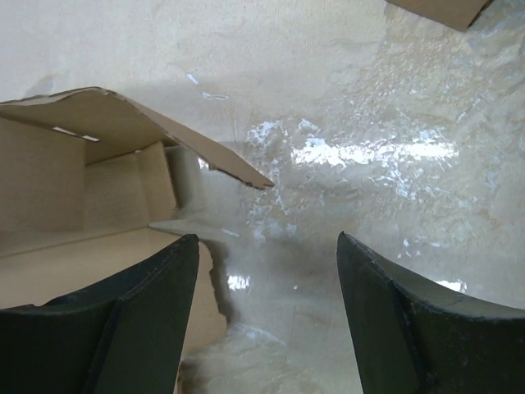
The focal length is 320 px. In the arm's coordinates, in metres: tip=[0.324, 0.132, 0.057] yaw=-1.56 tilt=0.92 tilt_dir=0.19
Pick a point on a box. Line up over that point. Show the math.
Box: at (458, 14)
Going straight down, the gripper lands at: (283, 233)
Error right in the image ~ 0.091 m
Error up in the image ~ 0.112 m
Image right, in the arm's axes = (cos(yaw), sin(yaw)) = (cos(-1.56), sin(-1.56)) = (0.011, -1.000)
Image up, in the arm's axes = (-sin(yaw), cos(yaw)) = (1.000, 0.011)
Move = error right * image right + error up * image up = 0.091 * (0.011, -1.000) + 0.112 * (1.000, 0.011) = (0.113, -0.090) m
New position = tip + move = (0.324, 0.132) + (0.113, -0.090) = (0.437, 0.042) m
Length of the move = sqrt(0.113**2 + (-0.090)**2) = 0.144 m
Lined up before the move (within 0.02 m)? 0.144 >= 0.02, so no
